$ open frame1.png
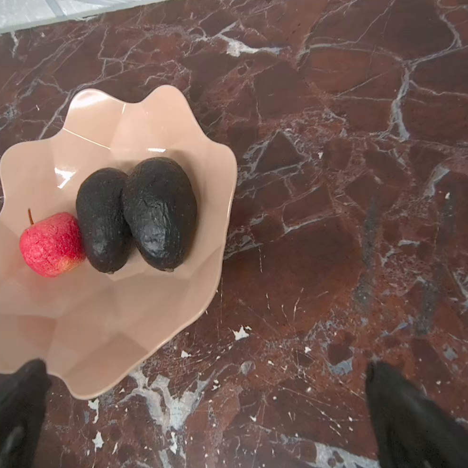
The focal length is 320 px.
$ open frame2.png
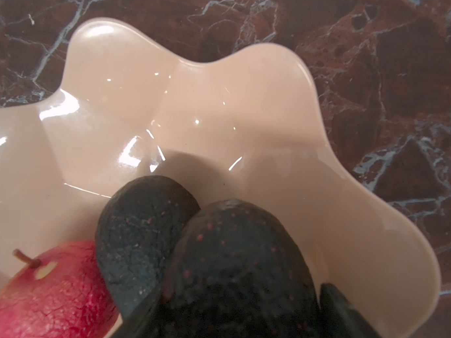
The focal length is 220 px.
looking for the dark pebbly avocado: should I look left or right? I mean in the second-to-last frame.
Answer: left
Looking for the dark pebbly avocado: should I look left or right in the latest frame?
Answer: left
